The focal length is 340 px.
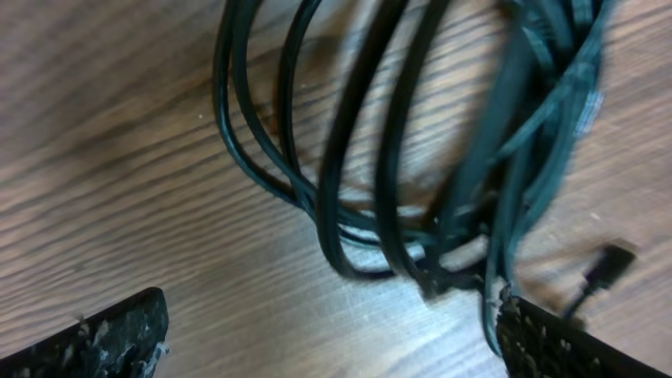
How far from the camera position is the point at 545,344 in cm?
7.4

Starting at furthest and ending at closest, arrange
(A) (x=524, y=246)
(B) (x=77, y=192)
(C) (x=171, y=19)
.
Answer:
(A) (x=524, y=246), (B) (x=77, y=192), (C) (x=171, y=19)

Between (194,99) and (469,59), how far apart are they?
9.9 cm

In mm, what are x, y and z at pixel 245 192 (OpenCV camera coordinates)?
(-36, 1, 135)

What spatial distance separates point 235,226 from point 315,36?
0.080 meters

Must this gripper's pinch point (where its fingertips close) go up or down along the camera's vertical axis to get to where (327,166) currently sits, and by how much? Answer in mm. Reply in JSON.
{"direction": "up", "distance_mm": 43}

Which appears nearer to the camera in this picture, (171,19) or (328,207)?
(171,19)

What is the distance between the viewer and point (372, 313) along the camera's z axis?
0.563 feet

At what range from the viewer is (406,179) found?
0.141 m

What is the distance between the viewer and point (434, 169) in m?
0.141

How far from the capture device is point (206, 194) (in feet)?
0.438

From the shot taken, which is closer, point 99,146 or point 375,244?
point 99,146

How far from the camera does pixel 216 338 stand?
167mm

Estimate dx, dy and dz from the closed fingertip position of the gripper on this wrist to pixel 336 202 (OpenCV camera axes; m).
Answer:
(0.001, -0.029, 0.040)

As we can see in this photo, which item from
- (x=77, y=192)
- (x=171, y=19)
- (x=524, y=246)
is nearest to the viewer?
(x=171, y=19)

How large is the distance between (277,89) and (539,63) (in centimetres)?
9.2

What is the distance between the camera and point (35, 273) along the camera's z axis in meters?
0.139

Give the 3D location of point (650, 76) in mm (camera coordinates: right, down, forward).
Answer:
(124, -45, 134)

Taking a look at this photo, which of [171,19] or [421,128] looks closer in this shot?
[171,19]

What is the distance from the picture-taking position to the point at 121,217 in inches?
5.25

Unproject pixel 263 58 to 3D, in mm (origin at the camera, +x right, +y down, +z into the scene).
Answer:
(-25, -44, 115)

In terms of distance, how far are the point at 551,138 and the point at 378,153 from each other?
65mm

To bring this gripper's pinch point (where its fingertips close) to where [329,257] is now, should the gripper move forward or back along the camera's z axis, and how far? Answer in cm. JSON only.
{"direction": "forward", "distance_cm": 5.3}

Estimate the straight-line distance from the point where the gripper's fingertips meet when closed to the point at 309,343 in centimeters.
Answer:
9.4

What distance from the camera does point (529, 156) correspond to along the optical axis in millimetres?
130

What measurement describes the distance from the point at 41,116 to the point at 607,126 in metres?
0.215

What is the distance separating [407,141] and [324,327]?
0.102 m
